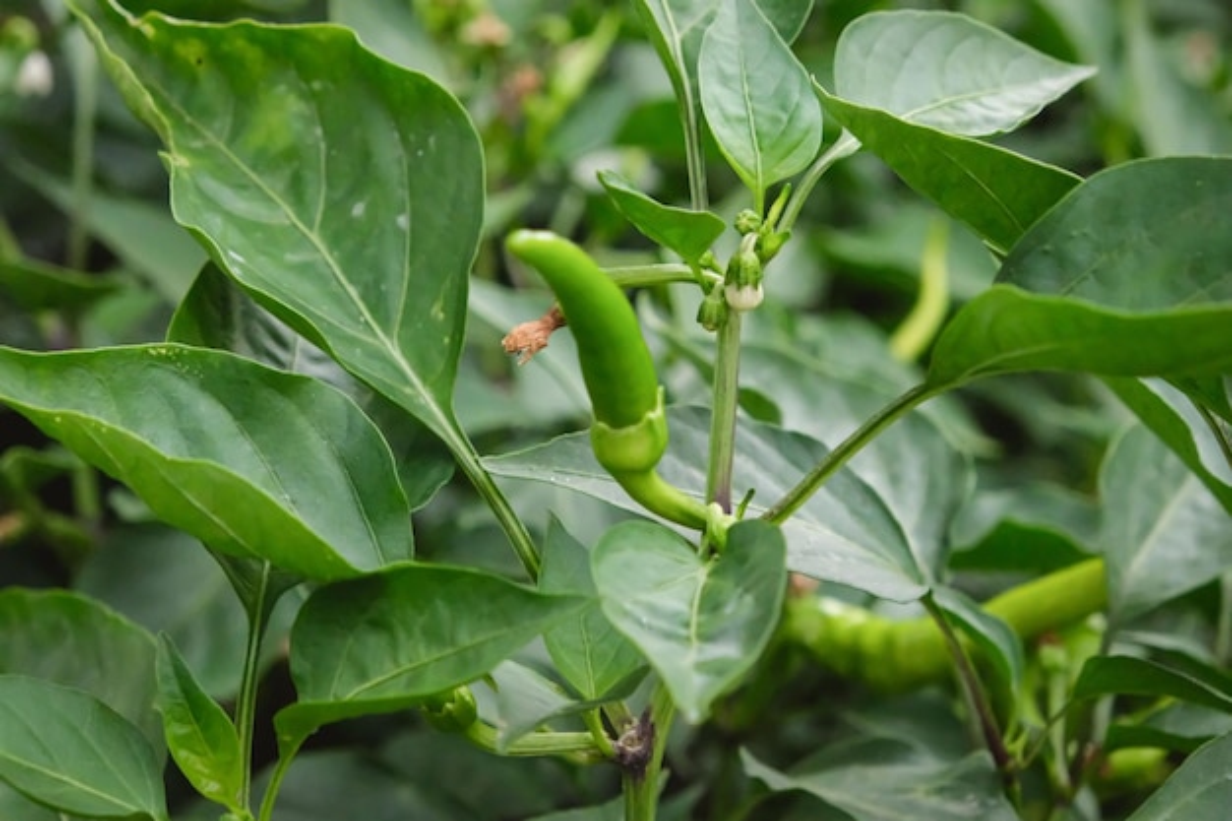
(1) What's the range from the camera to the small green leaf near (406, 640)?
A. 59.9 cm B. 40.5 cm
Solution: B
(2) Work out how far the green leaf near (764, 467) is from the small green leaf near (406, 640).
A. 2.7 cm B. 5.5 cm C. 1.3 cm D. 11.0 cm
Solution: D
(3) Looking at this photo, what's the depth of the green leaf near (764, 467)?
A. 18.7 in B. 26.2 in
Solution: A
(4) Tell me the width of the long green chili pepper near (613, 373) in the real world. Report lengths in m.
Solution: 0.013 m
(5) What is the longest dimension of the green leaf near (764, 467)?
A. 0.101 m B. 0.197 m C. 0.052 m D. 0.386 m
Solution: A
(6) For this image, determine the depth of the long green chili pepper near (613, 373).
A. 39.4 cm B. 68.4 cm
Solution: A
